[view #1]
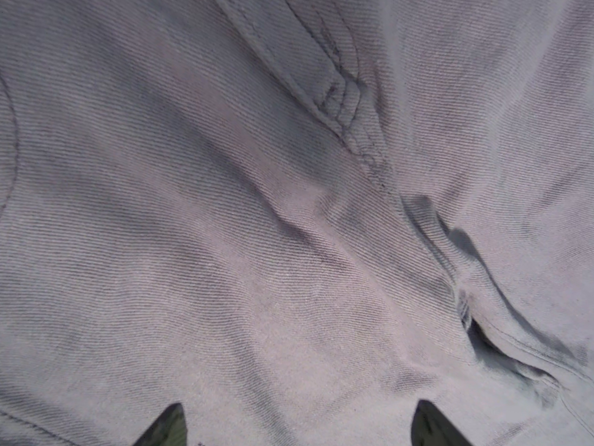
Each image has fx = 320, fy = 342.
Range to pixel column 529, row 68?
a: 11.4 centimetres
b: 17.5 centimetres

b

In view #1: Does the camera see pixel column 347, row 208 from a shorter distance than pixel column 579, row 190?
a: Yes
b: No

a

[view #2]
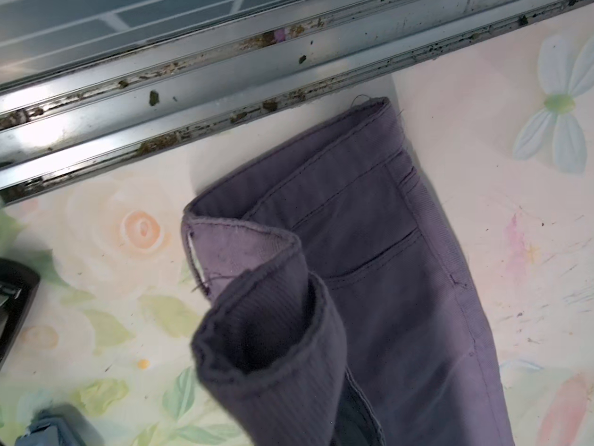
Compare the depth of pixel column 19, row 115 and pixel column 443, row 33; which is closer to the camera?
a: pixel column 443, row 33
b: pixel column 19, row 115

b

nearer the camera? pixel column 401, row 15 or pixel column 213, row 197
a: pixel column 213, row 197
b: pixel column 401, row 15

a

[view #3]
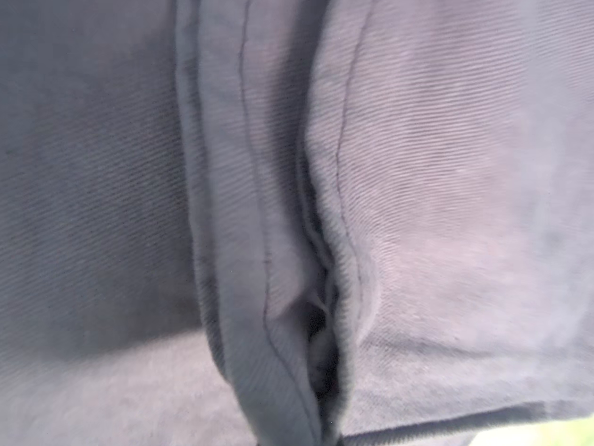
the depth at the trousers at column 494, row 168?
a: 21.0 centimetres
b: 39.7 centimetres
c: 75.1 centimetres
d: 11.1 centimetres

d

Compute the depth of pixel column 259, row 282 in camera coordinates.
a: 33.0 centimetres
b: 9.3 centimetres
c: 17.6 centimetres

b

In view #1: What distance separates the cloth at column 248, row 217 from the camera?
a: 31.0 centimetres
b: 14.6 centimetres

b

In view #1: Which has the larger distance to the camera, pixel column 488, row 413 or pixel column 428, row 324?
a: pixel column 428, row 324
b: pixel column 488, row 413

b

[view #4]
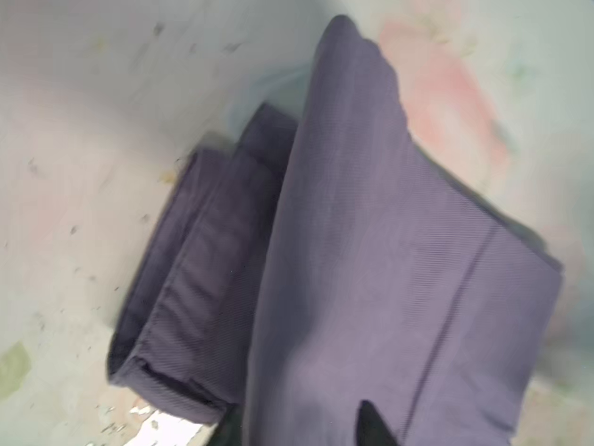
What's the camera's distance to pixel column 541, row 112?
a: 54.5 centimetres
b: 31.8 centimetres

b

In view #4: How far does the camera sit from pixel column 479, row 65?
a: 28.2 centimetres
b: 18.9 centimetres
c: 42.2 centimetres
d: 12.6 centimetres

a

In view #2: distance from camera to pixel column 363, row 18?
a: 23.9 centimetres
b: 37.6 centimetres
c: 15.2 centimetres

a

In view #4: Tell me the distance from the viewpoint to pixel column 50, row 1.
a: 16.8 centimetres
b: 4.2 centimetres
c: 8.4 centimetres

a

